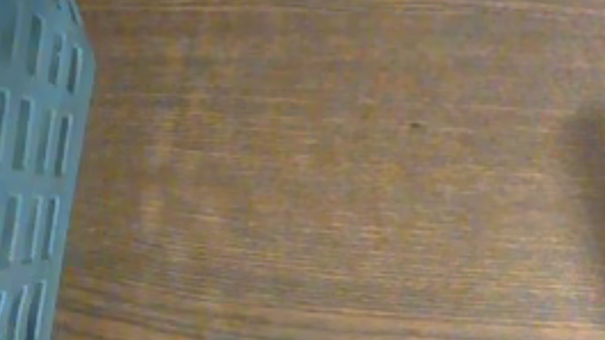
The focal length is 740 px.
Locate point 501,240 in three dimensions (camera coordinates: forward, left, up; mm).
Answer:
(344, -89, -32)

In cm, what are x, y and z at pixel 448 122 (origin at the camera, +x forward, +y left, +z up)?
(35.2, -6.8, 2.3)

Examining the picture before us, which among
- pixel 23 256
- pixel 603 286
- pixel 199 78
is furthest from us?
pixel 199 78

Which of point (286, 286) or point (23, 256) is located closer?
point (23, 256)

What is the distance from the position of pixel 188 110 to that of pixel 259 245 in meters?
0.08

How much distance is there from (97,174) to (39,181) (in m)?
0.06

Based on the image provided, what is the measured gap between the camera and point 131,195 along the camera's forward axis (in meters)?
0.37

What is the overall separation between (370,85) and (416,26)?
1.42 inches

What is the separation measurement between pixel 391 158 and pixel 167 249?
11.7cm

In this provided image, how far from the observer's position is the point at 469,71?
1.158 feet

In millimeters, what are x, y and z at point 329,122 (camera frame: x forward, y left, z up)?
(359, -13, 23)

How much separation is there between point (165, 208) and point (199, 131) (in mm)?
42

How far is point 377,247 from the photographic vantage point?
35.1 centimetres

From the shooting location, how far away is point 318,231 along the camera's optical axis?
0.35 metres

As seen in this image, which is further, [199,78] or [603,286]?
[199,78]

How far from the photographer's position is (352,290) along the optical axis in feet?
1.15

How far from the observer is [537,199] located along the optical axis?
34.4 cm

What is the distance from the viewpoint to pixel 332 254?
353 millimetres

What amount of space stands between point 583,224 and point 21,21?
254 millimetres

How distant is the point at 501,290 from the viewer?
1.123ft

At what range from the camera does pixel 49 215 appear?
1.105 feet

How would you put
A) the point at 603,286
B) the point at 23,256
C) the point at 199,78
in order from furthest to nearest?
the point at 199,78 → the point at 603,286 → the point at 23,256
